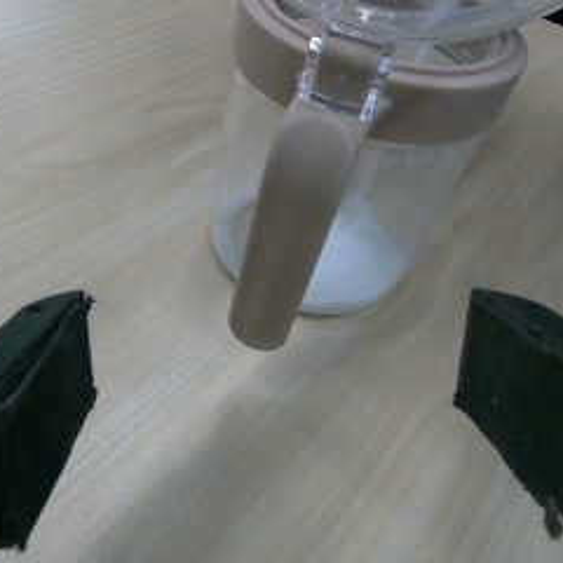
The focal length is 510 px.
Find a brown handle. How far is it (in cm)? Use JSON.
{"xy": [317, 144], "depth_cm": 10.2}
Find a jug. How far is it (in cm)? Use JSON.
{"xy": [355, 125], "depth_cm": 10.3}
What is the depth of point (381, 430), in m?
0.158
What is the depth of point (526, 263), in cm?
22.0
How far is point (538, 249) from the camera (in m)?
0.228
